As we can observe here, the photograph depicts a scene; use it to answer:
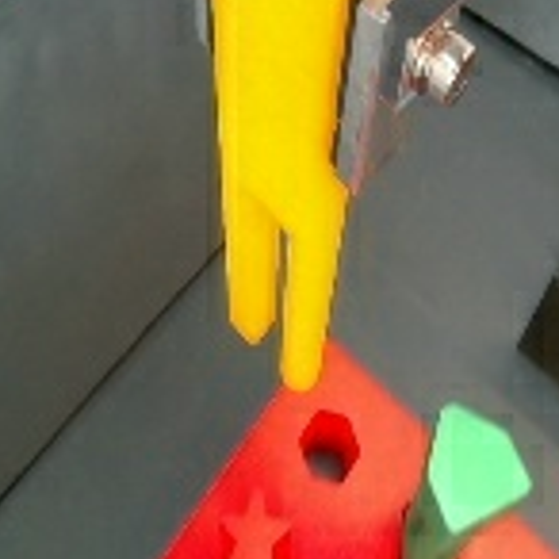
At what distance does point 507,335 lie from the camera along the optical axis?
0.465m

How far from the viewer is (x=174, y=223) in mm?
460

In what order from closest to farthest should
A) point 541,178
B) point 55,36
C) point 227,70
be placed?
point 227,70 → point 55,36 → point 541,178

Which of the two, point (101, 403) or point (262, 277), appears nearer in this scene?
point (262, 277)

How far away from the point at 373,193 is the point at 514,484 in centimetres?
28.4

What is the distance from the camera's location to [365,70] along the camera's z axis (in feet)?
0.367

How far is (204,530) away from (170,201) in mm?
189

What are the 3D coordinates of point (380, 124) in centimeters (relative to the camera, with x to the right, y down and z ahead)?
(2.1, -2.4, 12.3)

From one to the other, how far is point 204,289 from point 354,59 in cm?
37.2

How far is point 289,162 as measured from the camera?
0.155 metres

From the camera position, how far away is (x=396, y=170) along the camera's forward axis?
0.529 meters

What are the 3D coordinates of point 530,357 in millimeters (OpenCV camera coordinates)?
(185, 43, 455)

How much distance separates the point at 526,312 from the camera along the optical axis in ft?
1.555

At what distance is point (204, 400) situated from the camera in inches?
17.30

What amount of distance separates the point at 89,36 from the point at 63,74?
2.9 centimetres

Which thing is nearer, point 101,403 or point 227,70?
point 227,70

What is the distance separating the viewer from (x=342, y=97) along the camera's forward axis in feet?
0.414

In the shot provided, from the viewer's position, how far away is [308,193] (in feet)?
0.517

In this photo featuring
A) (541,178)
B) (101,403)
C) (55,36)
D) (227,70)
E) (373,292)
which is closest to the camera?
(227,70)

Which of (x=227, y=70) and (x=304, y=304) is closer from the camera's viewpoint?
(x=227, y=70)

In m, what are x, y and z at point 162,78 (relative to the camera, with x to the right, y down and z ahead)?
(-0.089, -0.115, 0.445)

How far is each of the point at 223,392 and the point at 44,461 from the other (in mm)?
129

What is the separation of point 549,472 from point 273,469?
0.639ft
